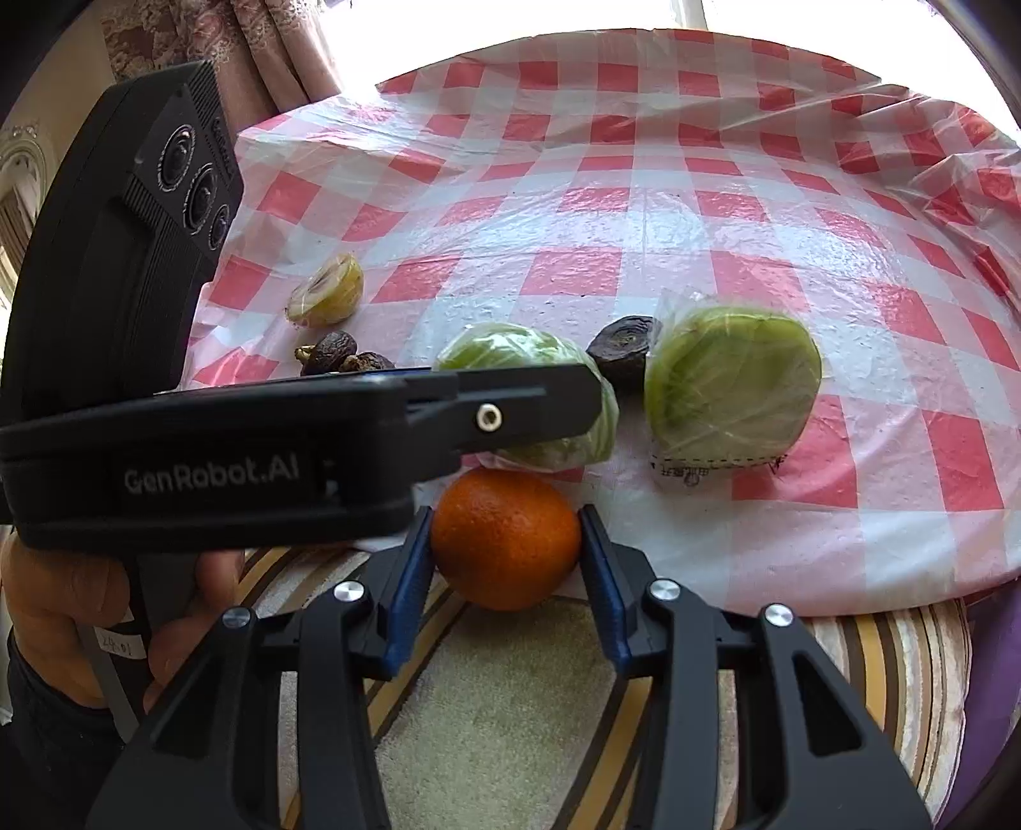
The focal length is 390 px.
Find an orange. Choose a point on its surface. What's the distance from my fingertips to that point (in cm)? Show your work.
Where the fingertips would meet: at (511, 528), depth: about 12.9 cm
Orange: at (505, 540), depth: about 9.5 cm
Ahead = object depth - fingertip depth = 9.5 - 12.9 = -3.4 cm
Right of the fingertips: about -0.2 cm
Down from the fingertips: about -0.7 cm
Distance = sqrt(ahead^2 + right^2 + down^2) = sqrt((-3.4)^2 + (-0.2)^2 + (-0.7)^2) = 3.5 cm
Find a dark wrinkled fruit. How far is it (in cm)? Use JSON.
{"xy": [320, 358], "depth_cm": 18.6}
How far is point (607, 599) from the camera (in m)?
0.078
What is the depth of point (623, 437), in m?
0.151
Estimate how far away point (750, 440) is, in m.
0.113
